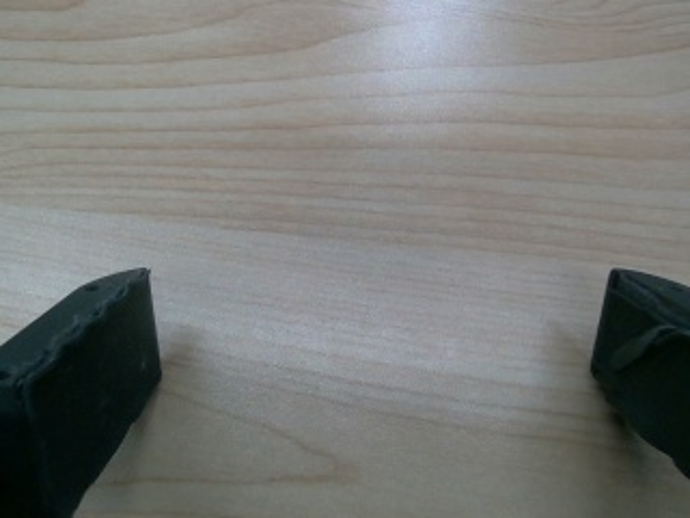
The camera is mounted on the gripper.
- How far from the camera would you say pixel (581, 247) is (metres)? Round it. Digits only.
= 0.11
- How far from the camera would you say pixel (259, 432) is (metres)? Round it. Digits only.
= 0.09
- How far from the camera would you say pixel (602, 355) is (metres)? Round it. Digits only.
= 0.09
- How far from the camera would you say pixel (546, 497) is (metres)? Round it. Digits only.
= 0.09
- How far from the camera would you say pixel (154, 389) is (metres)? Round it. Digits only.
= 0.10
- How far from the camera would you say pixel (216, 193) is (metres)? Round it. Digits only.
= 0.12
